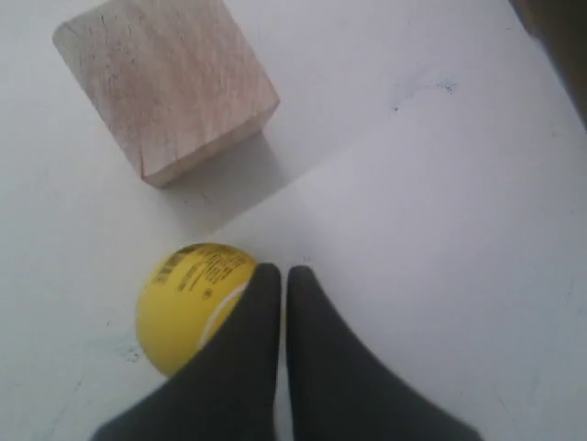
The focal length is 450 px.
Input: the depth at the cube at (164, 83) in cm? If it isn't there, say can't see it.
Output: Somewhere near 16.9 centimeters.
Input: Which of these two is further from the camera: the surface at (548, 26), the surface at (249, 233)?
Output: The surface at (548, 26), it's more distant.
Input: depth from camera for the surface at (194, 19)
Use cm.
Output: I'd say 17.4 centimeters.
